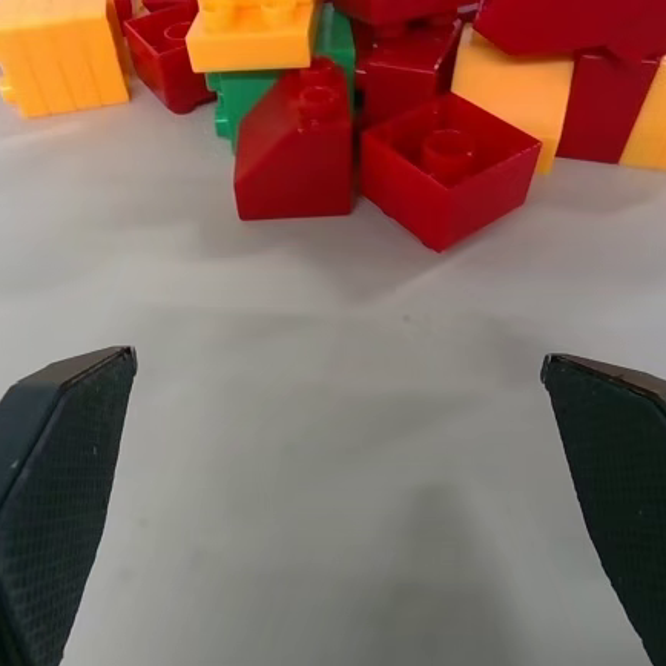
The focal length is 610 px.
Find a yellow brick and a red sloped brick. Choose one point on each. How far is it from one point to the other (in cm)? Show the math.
Yellow brick: pixel (253, 17), depth ≈ 16.4 cm
Red sloped brick: pixel (295, 148), depth ≈ 15.7 cm
Offset in the image plane ≈ 4.0 cm
Depth offset = 16.4 − 15.7 = 0.7 cm
Distance = √(offset in the image plane² + depth offset²) = √(4.0² + 0.7²) = 4.1 cm
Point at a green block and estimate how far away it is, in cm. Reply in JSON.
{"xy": [243, 98], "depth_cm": 17.7}
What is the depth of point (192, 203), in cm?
18.2
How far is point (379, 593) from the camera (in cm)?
10.8
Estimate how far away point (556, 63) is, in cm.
16.1
